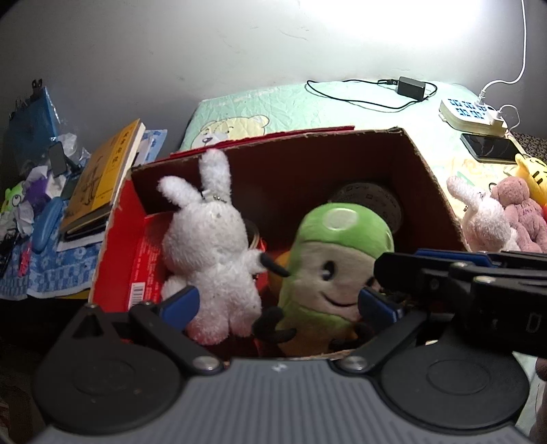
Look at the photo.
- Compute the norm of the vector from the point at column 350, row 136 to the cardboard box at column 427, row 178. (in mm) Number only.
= 83
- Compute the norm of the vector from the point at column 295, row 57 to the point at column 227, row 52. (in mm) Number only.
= 159
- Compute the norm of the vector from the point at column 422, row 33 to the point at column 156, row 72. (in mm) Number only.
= 668
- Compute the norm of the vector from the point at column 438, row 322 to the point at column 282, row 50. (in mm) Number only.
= 603
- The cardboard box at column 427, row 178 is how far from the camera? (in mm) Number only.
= 191
